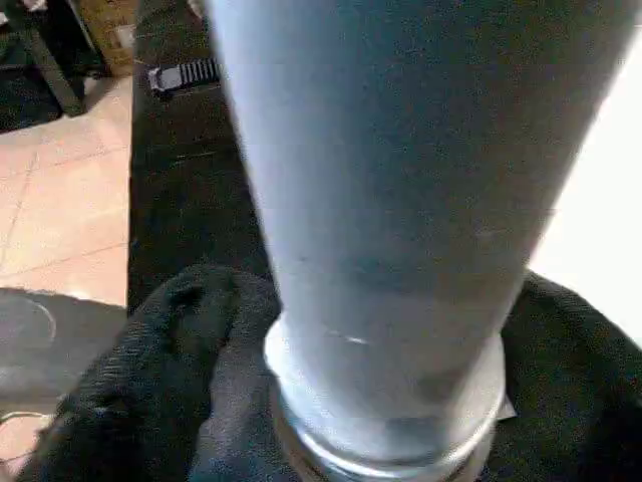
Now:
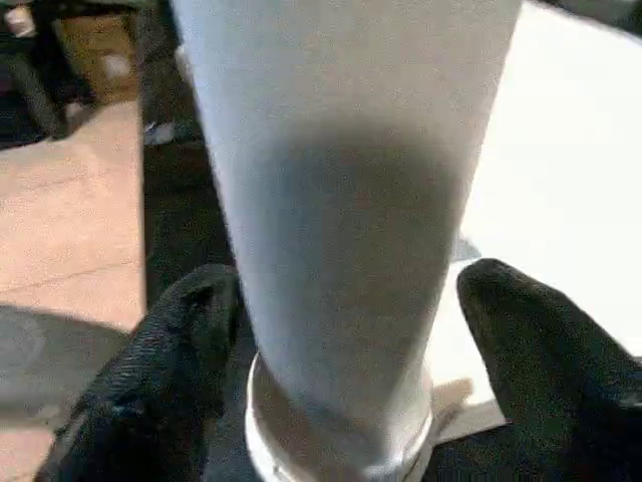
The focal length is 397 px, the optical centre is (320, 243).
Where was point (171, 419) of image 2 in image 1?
on the gripper
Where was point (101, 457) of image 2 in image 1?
on the gripper
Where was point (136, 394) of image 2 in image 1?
on the gripper
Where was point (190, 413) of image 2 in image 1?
on the gripper
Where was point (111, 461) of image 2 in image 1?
on the gripper
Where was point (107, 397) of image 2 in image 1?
on the gripper
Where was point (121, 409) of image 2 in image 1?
on the gripper
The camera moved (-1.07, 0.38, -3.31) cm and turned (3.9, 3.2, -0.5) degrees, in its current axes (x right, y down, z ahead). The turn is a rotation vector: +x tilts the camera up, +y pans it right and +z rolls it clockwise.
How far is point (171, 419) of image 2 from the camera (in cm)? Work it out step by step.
Match in image 1: it moves with the camera, so can't triangulate
Depth by eye ≈ 5.7 cm
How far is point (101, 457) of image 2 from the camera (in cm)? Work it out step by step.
Match in image 1: it moves with the camera, so can't triangulate
Depth by eye ≈ 4.9 cm
